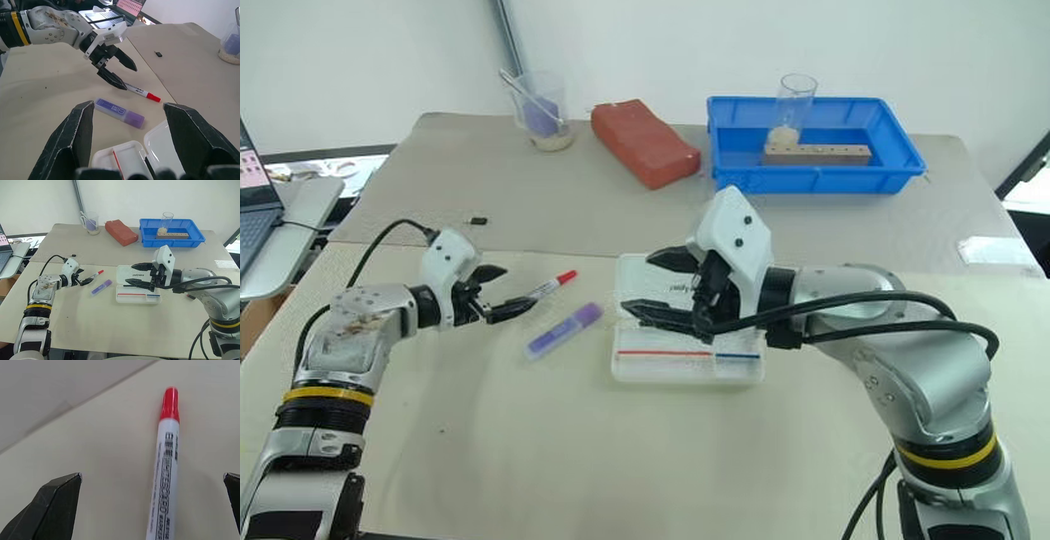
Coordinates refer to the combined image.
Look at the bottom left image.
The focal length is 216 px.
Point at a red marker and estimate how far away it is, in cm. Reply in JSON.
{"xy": [164, 491], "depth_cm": 11.6}
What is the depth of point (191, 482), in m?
0.128
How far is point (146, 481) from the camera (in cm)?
13.0
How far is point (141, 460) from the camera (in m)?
0.137
